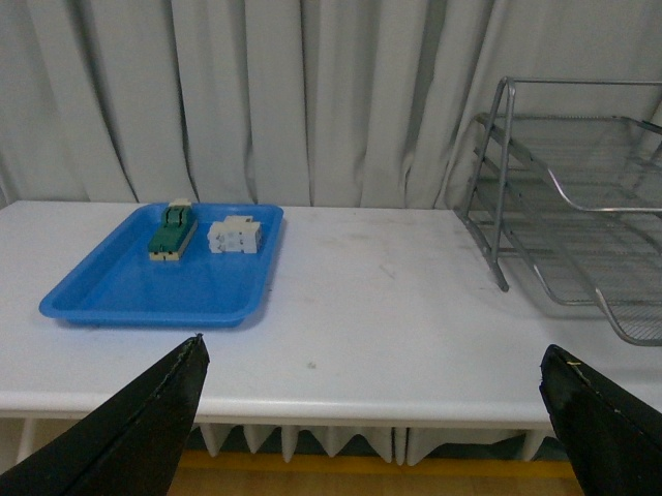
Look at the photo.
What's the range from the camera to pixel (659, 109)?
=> Its depth is about 64.5cm.
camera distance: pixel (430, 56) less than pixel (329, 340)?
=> nope
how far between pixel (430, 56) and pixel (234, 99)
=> Approximately 31.9cm.
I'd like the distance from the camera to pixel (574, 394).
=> Around 8.6cm.
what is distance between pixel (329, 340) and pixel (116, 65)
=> Around 54.4cm, point to point.
